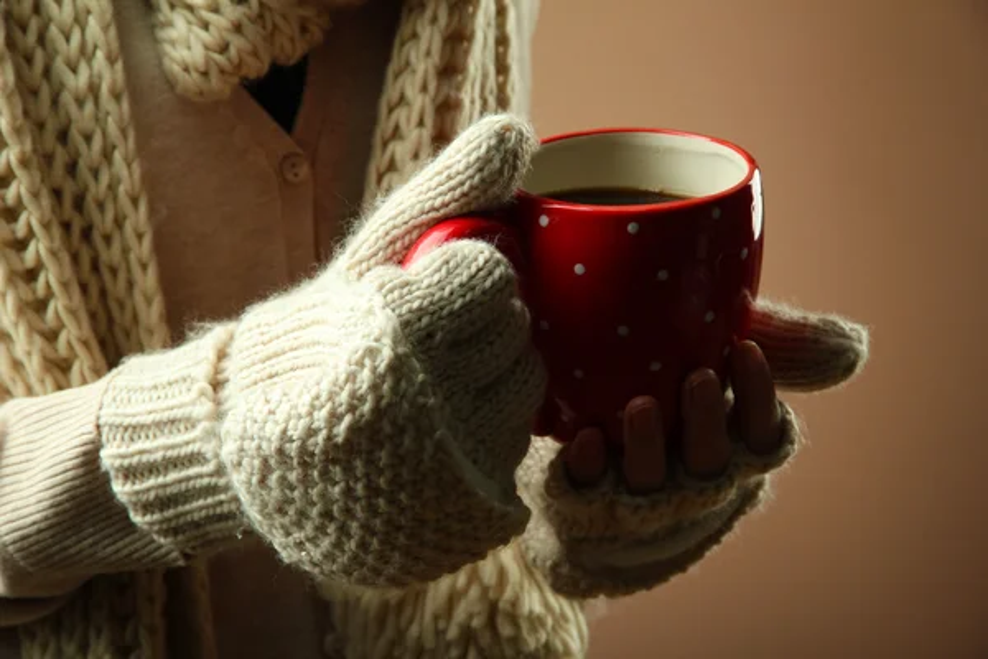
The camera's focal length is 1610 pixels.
Input: 5.9 cm: is the cream knitted mitten seen at [349, 397] wider than that? (Y/N)
Output: Y
Input: Between the mug rim seen at [656, 205] and the dark hot beverage seen at [615, 196], what's the distance?
Output: 6.6 cm
Input: Give me the depth of the dark hot beverage seen at [615, 196].
Output: 62.6 cm
Input: how big is the mug rim seen at [656, 205] lengthwise
Output: 8.4 cm
